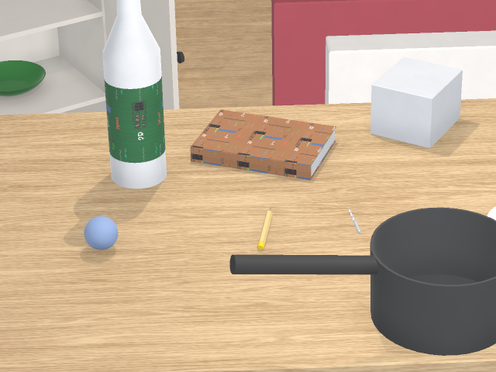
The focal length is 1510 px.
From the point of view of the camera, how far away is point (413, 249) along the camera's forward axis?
1.824 metres

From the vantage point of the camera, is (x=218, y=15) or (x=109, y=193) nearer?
(x=109, y=193)

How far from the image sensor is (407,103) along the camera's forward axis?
6.943 ft

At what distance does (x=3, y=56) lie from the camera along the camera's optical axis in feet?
12.959

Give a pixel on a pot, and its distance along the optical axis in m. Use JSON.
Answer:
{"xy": [422, 258], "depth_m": 1.833}

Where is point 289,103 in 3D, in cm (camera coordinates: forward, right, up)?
(377.0, 10.3, 20.5)

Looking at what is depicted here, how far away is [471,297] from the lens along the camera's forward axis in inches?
65.68

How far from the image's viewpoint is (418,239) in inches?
71.63

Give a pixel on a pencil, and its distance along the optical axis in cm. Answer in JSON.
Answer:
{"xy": [264, 230], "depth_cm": 193.2}

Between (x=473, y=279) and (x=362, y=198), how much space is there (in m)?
0.241

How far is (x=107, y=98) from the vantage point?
78.87 inches

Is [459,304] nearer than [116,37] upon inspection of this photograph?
Yes

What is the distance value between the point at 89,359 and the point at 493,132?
751 mm

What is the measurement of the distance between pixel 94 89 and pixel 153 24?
0.431 meters

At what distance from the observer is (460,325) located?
1.686 m

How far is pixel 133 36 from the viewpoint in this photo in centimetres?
195.1

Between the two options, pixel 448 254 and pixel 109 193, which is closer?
pixel 448 254

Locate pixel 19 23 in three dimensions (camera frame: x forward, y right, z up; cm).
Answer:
(365.6, -55.1, 39.2)

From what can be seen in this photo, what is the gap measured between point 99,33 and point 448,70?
1.739 metres
